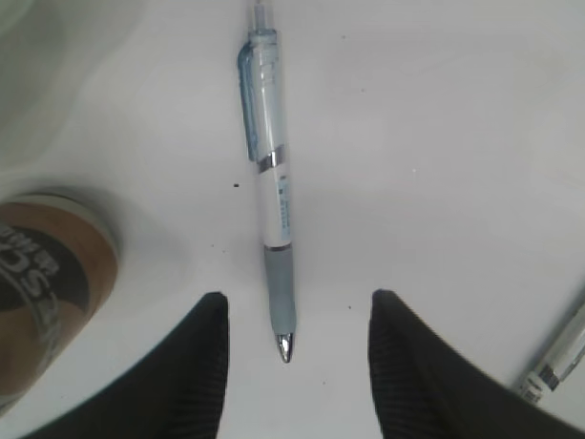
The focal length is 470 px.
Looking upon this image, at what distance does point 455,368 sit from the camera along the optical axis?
0.273 ft

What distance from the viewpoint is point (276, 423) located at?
0.742 feet

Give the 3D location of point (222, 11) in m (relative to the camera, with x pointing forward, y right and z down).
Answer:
(0.175, -0.026, -0.078)

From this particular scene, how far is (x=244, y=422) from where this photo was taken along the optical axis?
0.742 ft

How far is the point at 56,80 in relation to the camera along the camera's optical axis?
18.2cm

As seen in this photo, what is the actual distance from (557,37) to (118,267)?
7.82 inches

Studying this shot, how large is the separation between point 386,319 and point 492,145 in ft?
0.386

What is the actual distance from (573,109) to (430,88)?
57 mm

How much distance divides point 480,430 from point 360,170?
13.6 centimetres

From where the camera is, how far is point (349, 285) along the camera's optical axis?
206 millimetres

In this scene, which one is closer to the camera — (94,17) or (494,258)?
(94,17)

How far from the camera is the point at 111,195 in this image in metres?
0.195

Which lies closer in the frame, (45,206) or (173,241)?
(45,206)

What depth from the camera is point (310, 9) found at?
0.174 metres

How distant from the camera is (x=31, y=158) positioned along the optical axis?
0.191 meters

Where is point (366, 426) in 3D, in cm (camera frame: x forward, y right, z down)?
(22.6, 3.5, 9.7)

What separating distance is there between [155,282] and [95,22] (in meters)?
0.107

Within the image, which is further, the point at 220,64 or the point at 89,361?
the point at 89,361

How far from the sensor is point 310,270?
20.5 centimetres

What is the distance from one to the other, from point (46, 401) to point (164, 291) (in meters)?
0.081

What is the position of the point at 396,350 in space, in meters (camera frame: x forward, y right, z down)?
(0.095, 0.021, 0.026)
